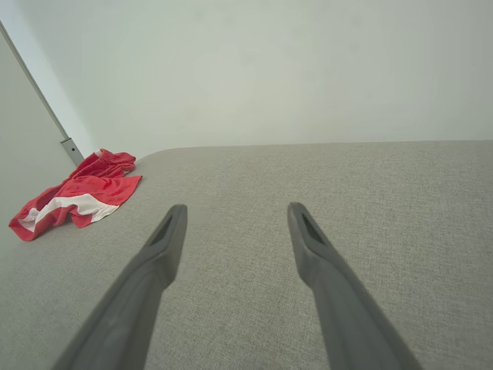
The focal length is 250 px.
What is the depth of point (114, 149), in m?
1.044
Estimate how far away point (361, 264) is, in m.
0.192
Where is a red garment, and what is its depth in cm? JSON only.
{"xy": [87, 204], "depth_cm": 38.8}
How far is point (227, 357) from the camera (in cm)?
17.2
